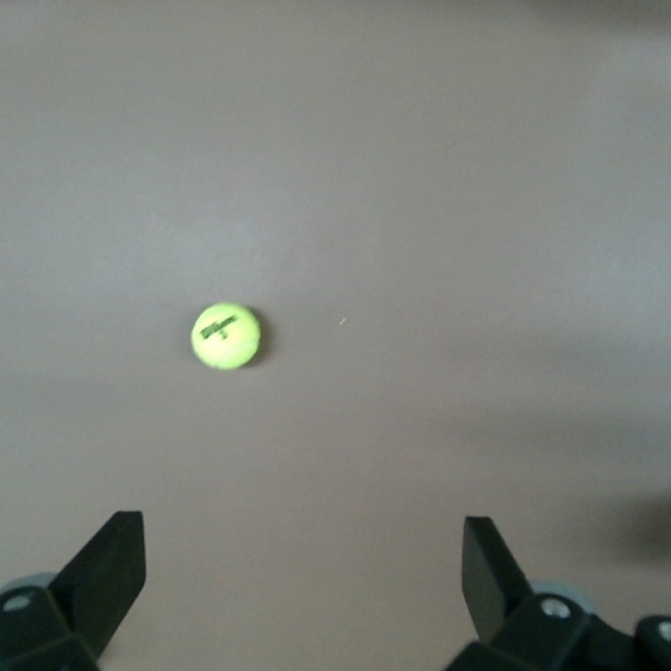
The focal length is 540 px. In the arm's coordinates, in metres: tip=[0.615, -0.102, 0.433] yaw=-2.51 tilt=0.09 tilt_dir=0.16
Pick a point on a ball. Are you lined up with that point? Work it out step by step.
Ball: pixel (227, 327)
Where the gripper would land: (362, 379)
Error right in the image ≈ -0.132 m
Error up in the image ≈ 0.060 m
Image right, in the arm's axes = (cos(yaw), sin(yaw)) = (cos(-2.51), sin(-2.51)) = (-0.807, -0.590)
Image up, in the arm's axes = (-sin(yaw), cos(yaw)) = (0.590, -0.807)
Move = error right × image right + error up × image up = -0.132 × (-0.807, -0.590) + 0.060 × (0.590, -0.807) = (0.142, 0.029) m
Target = tip + move = (0.615, -0.102) + (0.142, 0.029) = (0.757, -0.073) m
Distance to move = √(0.142² + 0.029²) = 0.145 m
Lined up (within 0.02 m)? 0.145 ≥ 0.02, so no
